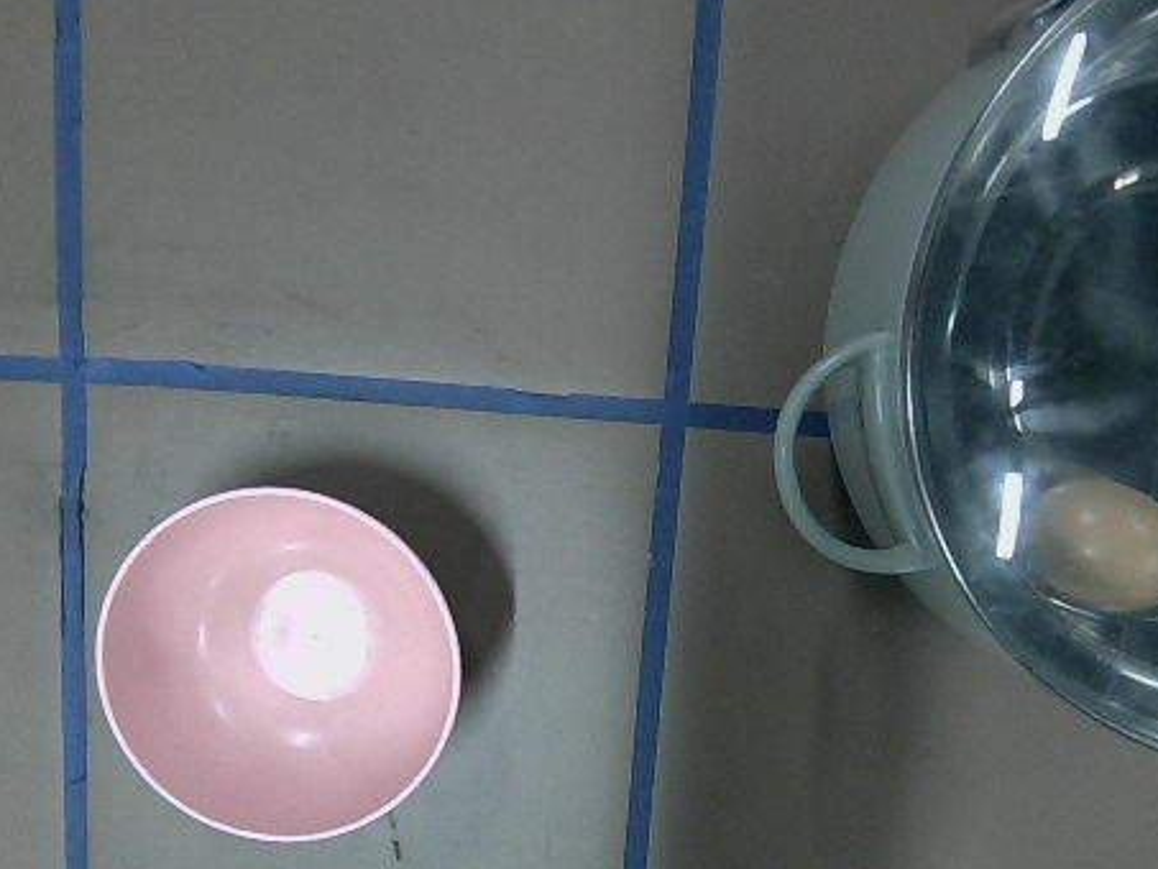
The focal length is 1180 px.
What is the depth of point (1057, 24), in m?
0.323
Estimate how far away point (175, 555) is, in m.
0.445
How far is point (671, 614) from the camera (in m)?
0.484
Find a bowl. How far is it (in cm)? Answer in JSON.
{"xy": [277, 635], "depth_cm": 48.1}
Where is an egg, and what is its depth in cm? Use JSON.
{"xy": [1105, 545], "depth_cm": 40.3}
